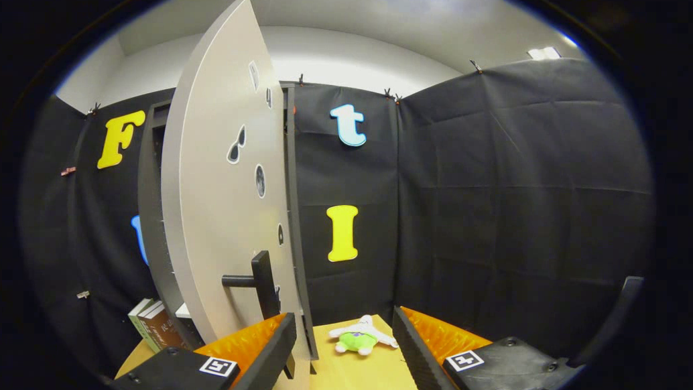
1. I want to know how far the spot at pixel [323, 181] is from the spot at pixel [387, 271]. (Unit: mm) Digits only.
695
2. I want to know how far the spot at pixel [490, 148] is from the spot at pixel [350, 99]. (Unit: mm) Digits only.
830
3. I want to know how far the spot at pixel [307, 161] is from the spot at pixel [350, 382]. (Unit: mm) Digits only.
1067
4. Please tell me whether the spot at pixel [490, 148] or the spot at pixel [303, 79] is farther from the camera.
spot at pixel [303, 79]
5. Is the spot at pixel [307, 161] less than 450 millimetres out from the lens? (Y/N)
N
